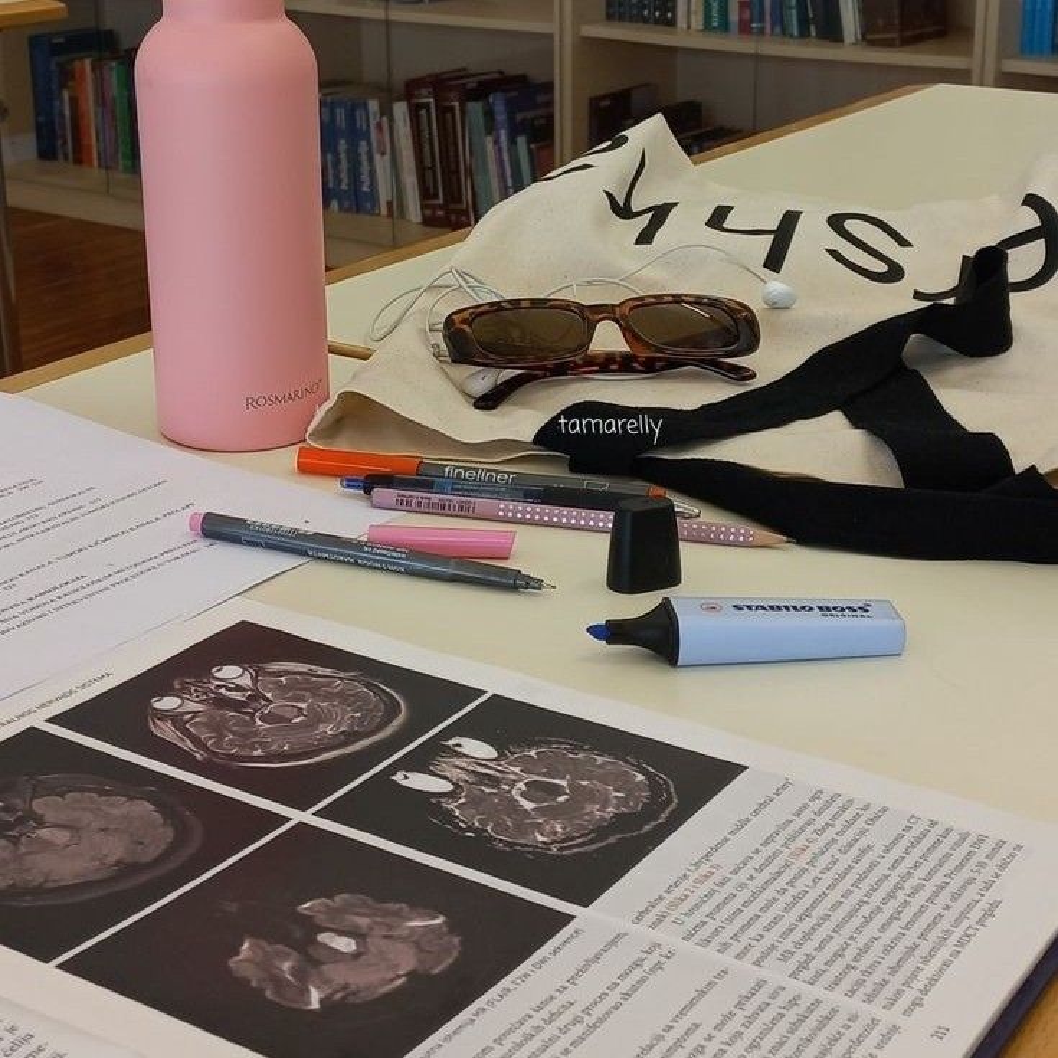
[INFO] true distance the tortoiseshell sunglasses @ [577, 323] to the black pen cap @ [644, 546]: 0.181 meters
[INFO] the black pen @ [359, 553] distance from lens: 0.955 meters
[INFO] larger camera distance the black pen cap or the sunglasses lens @ [685, 327]: the sunglasses lens
